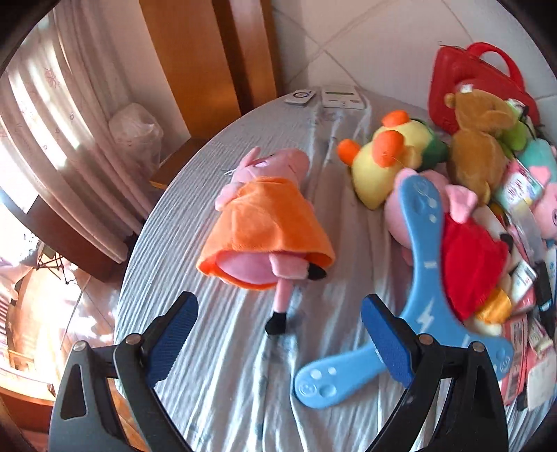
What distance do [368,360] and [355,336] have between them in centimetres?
3.6

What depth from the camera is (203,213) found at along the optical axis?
313mm

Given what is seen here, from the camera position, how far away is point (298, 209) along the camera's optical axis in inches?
8.14

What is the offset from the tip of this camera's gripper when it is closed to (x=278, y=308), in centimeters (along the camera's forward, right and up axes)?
(7.2, 0.1, -3.7)

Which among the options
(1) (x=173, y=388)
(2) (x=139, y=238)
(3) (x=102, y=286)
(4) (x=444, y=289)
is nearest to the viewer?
(4) (x=444, y=289)

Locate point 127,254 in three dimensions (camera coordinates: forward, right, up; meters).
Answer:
(1.230, -1.053, -0.136)

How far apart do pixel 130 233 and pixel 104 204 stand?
1.085 ft

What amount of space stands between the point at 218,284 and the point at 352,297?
0.156 metres

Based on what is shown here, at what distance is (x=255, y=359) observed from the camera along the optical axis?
0.198 metres

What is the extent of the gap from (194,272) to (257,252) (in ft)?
0.400

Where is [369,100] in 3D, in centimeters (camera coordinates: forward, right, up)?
(44.7, 24.3, 35.7)

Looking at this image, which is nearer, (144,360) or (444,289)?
(144,360)

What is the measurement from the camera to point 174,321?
0.267ft

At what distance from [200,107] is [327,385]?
32.83 inches

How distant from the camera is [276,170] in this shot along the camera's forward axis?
0.249 metres

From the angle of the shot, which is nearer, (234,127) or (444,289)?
(444,289)

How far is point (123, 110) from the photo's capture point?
0.766m

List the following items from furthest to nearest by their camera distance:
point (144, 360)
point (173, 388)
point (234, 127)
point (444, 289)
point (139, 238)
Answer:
point (234, 127), point (139, 238), point (173, 388), point (444, 289), point (144, 360)

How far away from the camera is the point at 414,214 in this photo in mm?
175

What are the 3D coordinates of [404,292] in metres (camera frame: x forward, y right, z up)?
(0.212, 0.148, -0.067)

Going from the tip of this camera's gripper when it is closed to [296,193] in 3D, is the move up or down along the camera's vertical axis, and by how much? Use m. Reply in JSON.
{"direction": "up", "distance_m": 0.079}

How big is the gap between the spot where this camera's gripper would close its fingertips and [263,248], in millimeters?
59

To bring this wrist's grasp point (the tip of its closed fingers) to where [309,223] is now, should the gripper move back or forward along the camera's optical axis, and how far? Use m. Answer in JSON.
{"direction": "forward", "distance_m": 0.072}

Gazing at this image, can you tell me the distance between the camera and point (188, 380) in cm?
19.0

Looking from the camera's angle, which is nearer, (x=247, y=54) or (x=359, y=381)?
(x=359, y=381)

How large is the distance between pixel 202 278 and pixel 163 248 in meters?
0.091

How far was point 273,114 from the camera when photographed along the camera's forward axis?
44.9 centimetres
